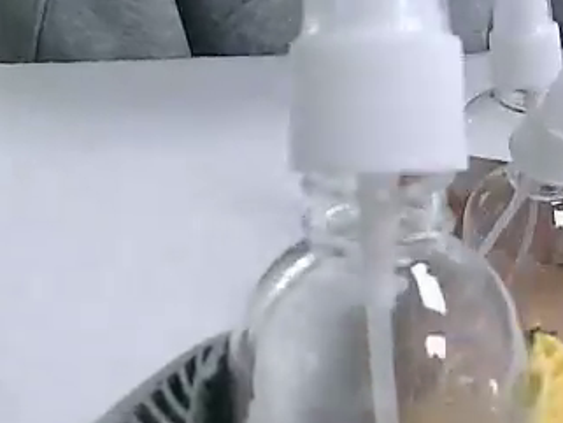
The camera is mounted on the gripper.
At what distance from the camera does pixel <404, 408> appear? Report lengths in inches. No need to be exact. about 4 in
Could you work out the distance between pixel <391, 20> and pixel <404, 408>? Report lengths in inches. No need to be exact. about 2 in
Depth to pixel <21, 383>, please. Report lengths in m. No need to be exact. about 0.32 m
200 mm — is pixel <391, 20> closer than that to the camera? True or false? true
